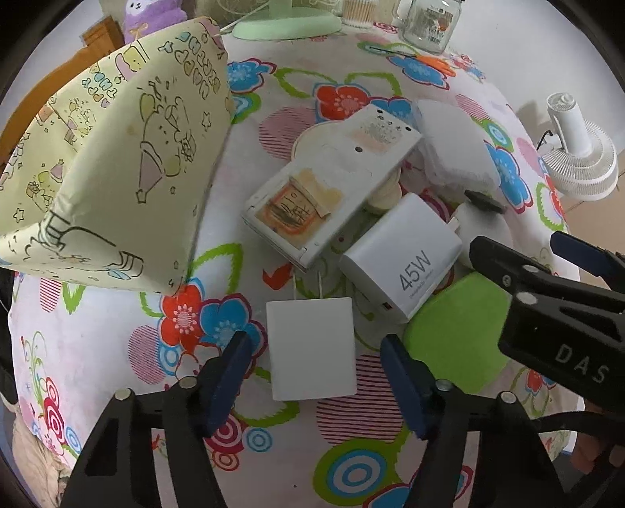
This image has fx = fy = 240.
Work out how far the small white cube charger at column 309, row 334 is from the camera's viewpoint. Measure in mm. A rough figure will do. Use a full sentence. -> The small white cube charger at column 309, row 334 appears at a camera distance of 105 millimeters.
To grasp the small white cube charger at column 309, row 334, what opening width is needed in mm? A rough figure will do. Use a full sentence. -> A gripper closing on the small white cube charger at column 309, row 334 needs an opening of about 39 millimeters.
